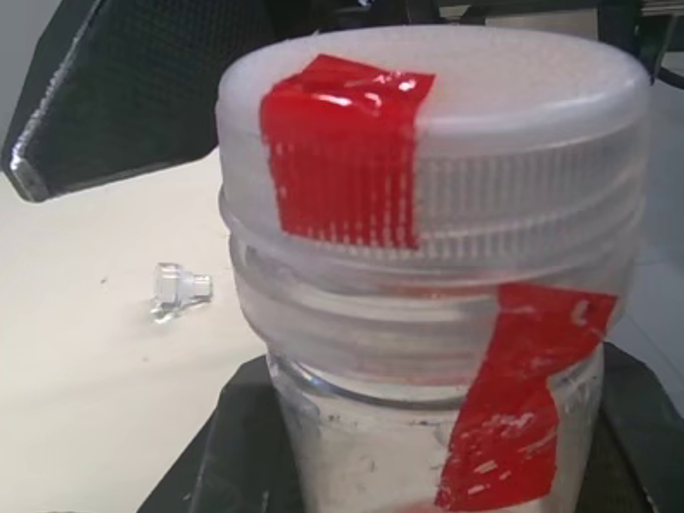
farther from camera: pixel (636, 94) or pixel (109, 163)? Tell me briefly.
It's pixel (109, 163).
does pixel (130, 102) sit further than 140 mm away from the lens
no
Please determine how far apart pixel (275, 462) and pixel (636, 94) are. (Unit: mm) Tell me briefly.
Close to 44 mm.
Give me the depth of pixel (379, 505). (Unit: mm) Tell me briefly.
Roughly 61 mm.
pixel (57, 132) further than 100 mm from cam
no
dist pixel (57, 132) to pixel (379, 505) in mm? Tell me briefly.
Looks like 50 mm.
